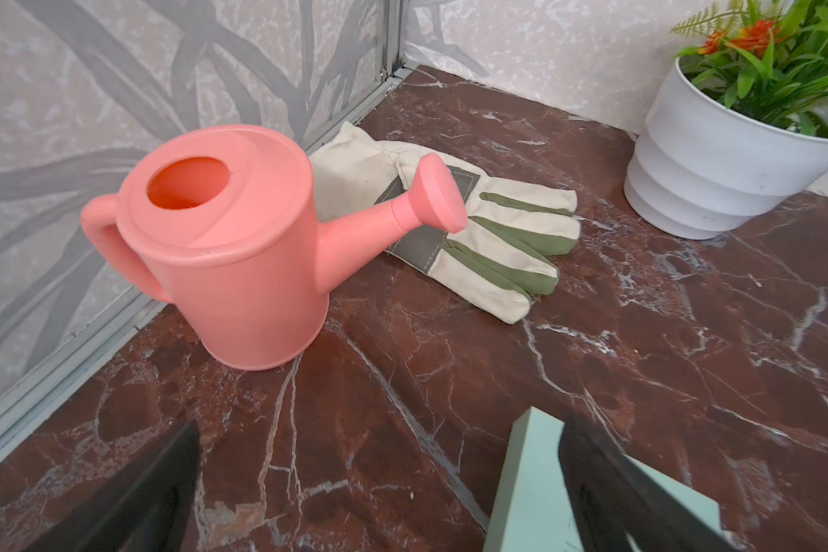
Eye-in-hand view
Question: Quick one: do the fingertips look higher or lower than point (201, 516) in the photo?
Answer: The fingertips are higher in the photo.

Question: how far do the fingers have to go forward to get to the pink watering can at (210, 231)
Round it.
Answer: Approximately 8 cm.

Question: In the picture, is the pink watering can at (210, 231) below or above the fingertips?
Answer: The pink watering can at (210, 231) appears above the fingertips in the picture.

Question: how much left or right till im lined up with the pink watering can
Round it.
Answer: Something like 8 cm left.

